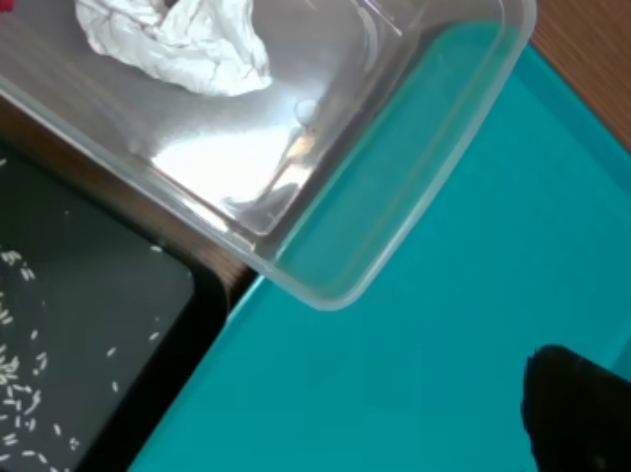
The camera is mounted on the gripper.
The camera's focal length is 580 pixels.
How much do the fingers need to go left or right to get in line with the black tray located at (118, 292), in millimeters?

75 mm to the left

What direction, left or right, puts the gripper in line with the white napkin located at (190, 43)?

left

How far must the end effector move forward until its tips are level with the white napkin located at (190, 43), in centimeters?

22.4 cm

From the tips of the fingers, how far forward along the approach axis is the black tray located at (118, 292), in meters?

0.192 m

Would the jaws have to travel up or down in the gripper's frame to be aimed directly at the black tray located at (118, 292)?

down

